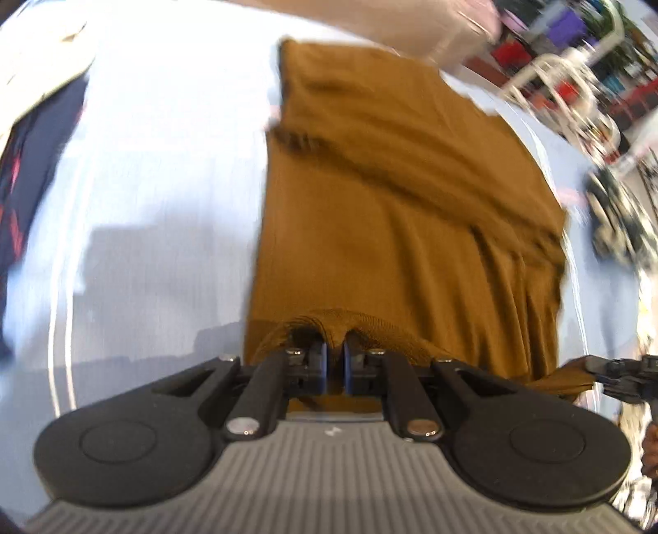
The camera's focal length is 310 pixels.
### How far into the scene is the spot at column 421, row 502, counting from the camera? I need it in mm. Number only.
40

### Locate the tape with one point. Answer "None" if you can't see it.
None

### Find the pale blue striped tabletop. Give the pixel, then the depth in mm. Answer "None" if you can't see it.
column 156, row 197, 183mm

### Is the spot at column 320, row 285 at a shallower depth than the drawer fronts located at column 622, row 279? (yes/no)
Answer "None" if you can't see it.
None

